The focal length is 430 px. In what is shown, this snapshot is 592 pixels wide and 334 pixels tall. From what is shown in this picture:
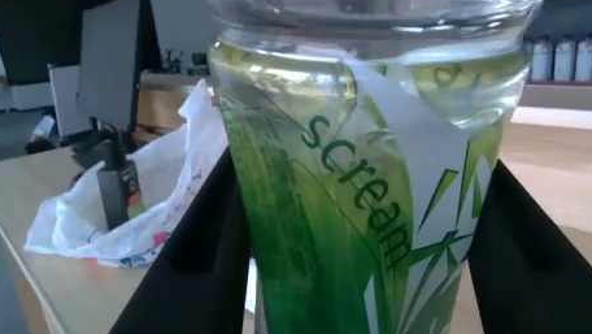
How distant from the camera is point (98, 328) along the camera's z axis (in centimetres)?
45.0

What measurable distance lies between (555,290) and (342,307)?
40 millimetres

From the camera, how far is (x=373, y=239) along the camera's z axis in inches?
3.17

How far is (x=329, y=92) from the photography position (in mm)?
71

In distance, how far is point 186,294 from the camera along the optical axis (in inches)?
2.95

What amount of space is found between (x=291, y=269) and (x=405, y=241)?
0.081ft

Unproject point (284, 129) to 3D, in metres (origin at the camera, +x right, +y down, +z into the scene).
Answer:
(-0.002, -0.007, 0.077)

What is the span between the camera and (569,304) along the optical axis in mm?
67

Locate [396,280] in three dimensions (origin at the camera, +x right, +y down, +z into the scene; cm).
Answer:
(2.0, 2.3, 8.4)

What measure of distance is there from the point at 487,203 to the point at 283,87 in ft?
0.174

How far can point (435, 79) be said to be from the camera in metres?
0.070

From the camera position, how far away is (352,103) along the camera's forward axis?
0.232 ft

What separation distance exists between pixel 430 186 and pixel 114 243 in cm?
54.8

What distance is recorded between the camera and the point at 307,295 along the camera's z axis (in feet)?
0.290

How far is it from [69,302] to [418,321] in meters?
0.523

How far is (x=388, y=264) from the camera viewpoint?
0.271 ft

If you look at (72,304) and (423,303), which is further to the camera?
(72,304)

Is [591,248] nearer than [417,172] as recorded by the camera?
No

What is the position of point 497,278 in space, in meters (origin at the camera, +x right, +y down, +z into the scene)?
(0.041, 0.023, 0.083)

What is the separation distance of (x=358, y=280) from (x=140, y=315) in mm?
40

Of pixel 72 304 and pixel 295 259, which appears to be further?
pixel 72 304
